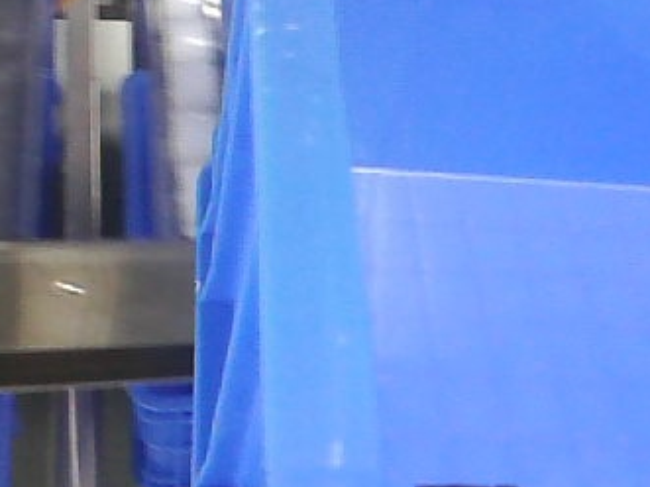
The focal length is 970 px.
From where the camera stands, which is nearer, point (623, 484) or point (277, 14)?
point (277, 14)

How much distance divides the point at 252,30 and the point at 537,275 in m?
0.218

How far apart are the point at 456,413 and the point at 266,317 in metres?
0.202

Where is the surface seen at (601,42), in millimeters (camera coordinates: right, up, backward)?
(90, 66, -321)

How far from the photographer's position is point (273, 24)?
0.155m

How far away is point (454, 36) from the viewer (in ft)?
1.040

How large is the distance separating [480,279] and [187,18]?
0.259 m

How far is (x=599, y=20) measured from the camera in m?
0.313

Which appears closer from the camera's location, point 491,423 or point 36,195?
point 491,423

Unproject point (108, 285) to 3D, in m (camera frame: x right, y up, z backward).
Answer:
(-0.082, -0.016, -0.371)

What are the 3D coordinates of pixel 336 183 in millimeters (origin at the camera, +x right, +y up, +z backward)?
(2, 8, -136)

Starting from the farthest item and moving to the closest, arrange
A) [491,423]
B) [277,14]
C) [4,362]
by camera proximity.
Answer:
[4,362] → [491,423] → [277,14]

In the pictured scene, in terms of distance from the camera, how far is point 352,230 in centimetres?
13.3

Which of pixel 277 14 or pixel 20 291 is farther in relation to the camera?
pixel 20 291

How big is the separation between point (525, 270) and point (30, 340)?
0.196 meters

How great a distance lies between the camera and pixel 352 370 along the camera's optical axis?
0.383ft

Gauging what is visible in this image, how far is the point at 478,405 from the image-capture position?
313 millimetres

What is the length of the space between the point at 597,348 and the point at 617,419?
0.086ft

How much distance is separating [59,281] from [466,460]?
0.556 ft

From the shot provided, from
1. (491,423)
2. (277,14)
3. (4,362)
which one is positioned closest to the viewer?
(277,14)

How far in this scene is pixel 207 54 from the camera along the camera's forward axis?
51.2 centimetres

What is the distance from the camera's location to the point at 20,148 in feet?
1.405

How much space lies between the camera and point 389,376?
0.320m
